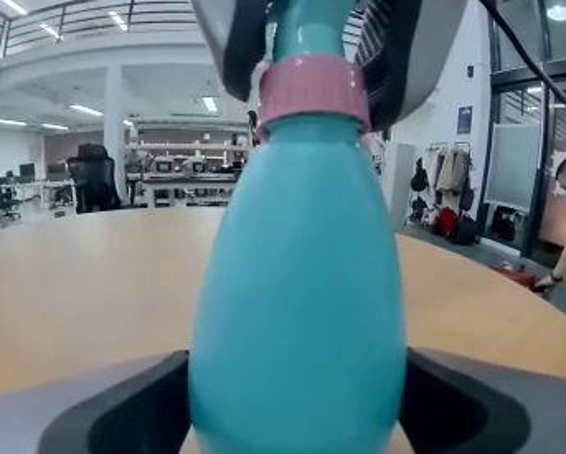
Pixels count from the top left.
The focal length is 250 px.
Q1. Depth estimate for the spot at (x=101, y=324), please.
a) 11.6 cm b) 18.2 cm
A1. b

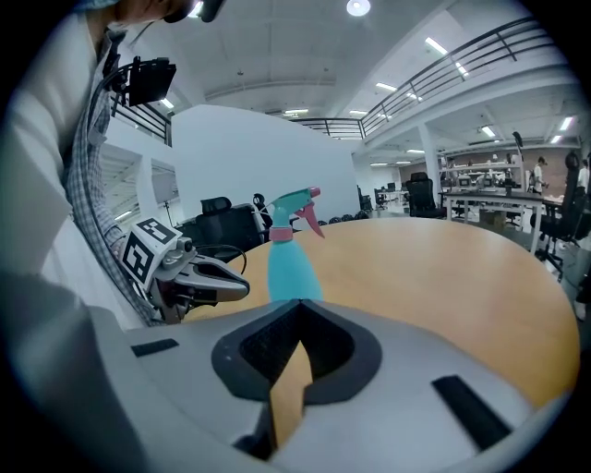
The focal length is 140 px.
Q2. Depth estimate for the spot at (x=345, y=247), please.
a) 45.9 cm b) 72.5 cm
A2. a

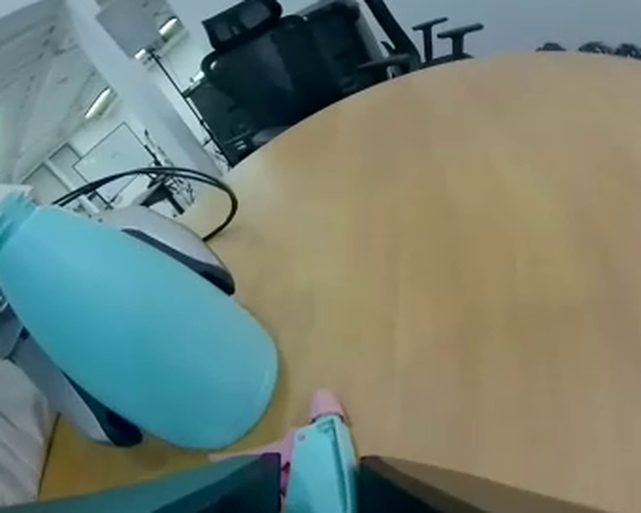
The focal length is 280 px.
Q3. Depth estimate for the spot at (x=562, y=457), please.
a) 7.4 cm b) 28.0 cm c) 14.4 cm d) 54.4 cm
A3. a

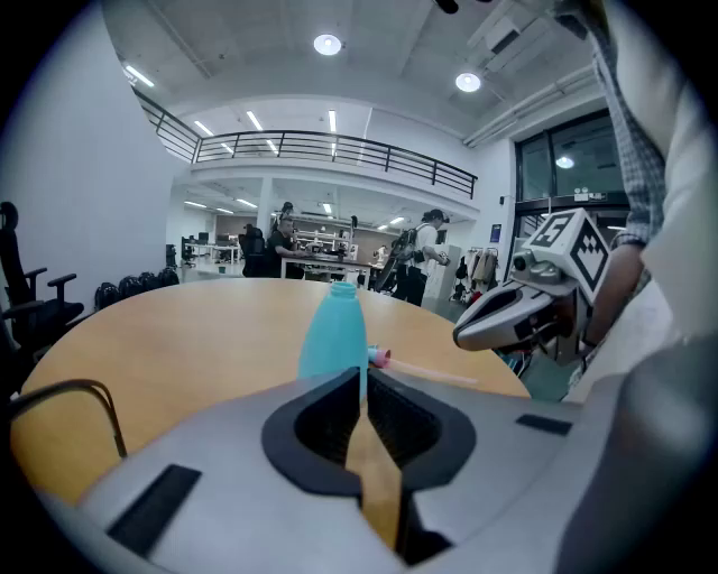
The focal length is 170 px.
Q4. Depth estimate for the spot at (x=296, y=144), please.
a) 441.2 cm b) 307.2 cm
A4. b

